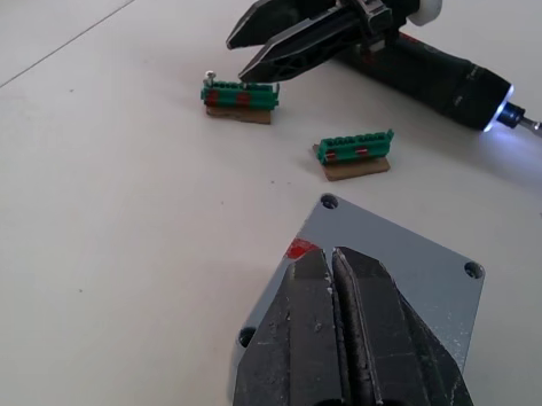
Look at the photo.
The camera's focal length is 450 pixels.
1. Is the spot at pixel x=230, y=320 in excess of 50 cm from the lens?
Nope
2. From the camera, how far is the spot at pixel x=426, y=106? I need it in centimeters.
That's 33.4 cm.
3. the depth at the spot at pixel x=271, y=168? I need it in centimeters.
Somewhere near 27.0 cm.
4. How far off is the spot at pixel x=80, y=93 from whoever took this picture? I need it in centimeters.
Maybe 28.7 cm.
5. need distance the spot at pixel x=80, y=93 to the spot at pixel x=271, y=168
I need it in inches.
approx 5.0 in
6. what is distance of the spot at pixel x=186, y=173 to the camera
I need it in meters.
Depth: 0.258 m.
